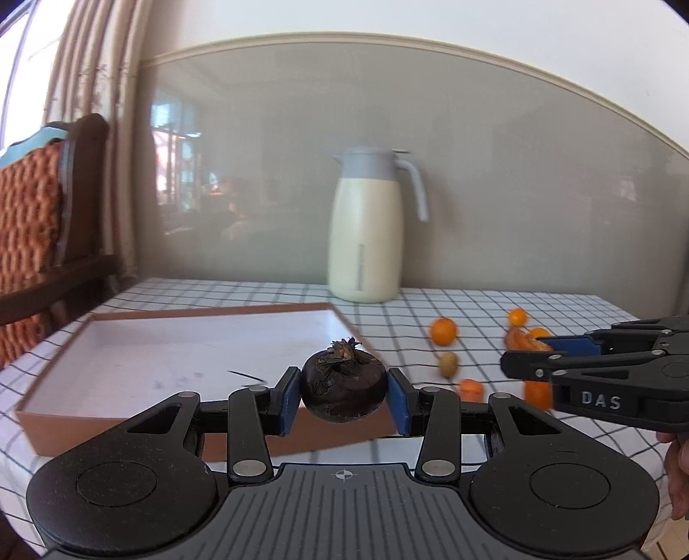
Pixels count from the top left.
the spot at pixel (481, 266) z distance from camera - 68.8 cm.
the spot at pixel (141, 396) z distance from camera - 26.3 cm.
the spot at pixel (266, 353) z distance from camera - 37.4 cm.
